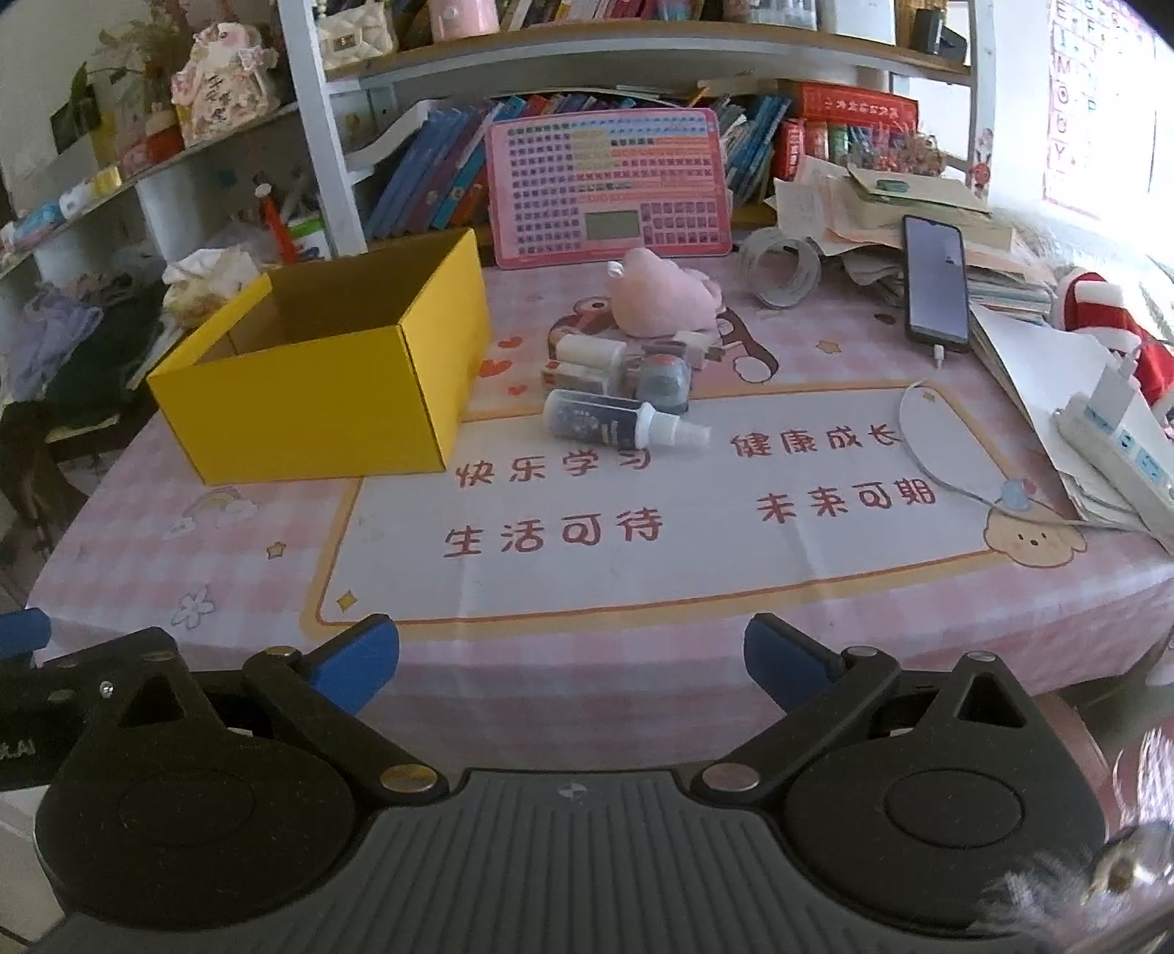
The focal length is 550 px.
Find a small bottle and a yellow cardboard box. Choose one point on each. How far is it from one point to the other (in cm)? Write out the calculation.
Small bottle: pixel (596, 419), depth ~ 37.5 cm
Yellow cardboard box: pixel (344, 365), depth ~ 32.9 cm
Offset across the image ~ 16.8 cm
Depth offset = 37.5 - 32.9 = 4.6 cm
Total distance = sqrt(offset across the image**2 + depth offset**2) = sqrt(16.8**2 + 4.6**2) = 17.4 cm
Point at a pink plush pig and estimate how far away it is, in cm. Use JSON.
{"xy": [658, 296], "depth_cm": 46.2}
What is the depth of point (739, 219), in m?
0.678
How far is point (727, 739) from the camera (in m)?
0.289
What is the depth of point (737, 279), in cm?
60.7
